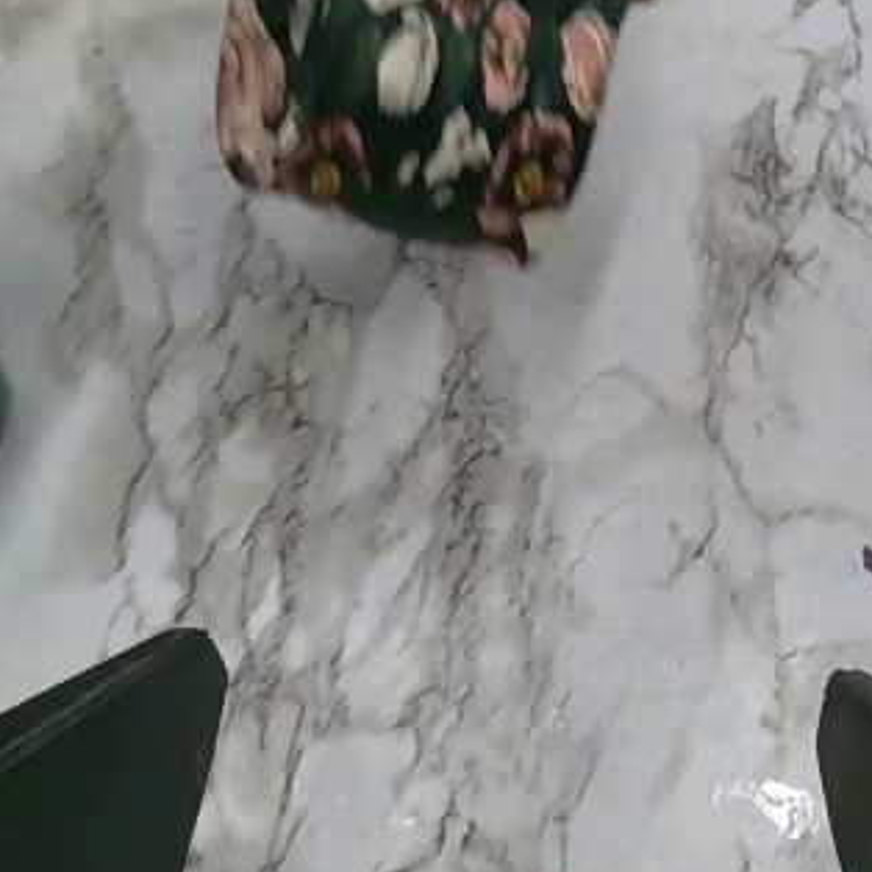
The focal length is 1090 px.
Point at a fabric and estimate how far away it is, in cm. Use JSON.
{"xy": [415, 56], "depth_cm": 19.8}
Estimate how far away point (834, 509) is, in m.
0.322
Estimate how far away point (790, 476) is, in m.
0.324
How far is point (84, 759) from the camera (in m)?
0.111
